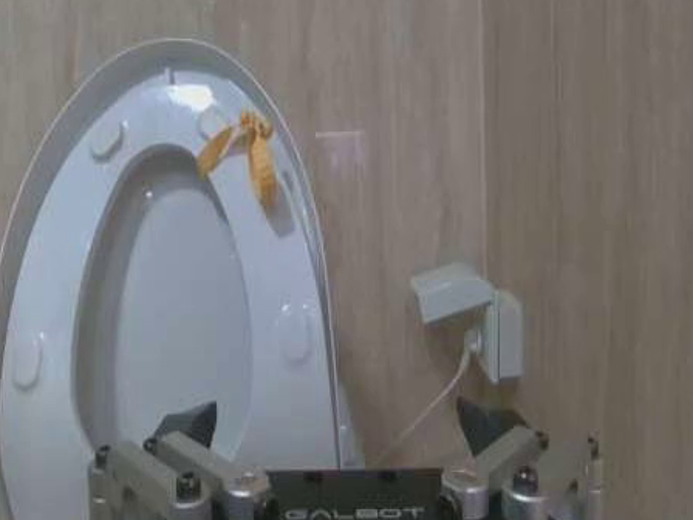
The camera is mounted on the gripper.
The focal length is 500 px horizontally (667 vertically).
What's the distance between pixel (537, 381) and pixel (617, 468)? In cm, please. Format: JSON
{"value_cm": 19}
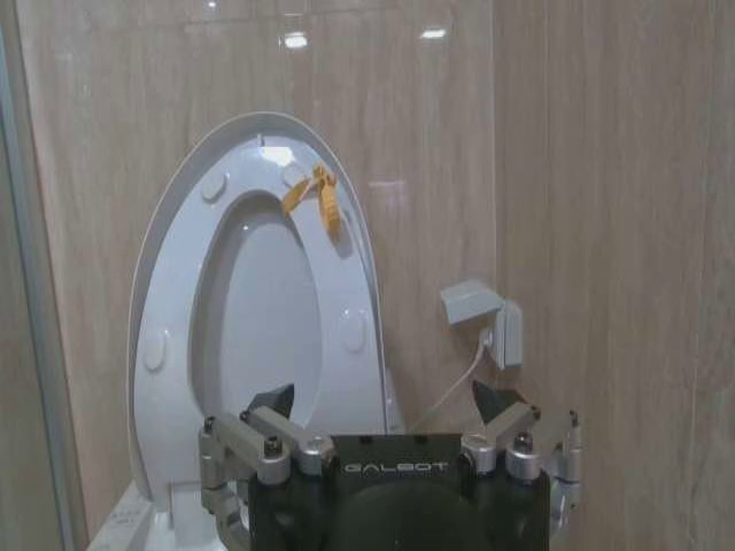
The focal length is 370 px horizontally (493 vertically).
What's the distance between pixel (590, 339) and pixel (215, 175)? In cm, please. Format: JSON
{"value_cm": 61}
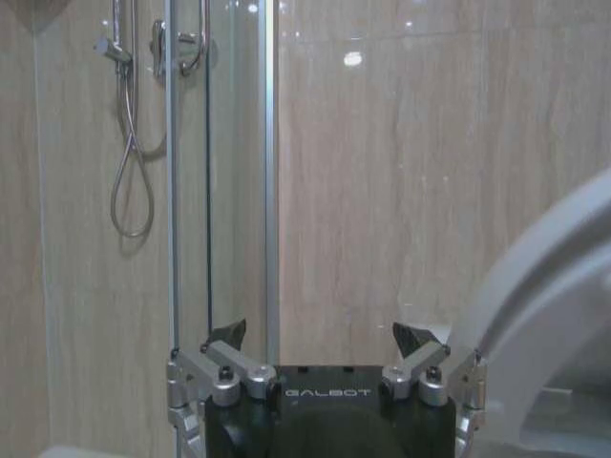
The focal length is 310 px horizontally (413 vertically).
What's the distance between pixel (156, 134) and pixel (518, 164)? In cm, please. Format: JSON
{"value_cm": 110}
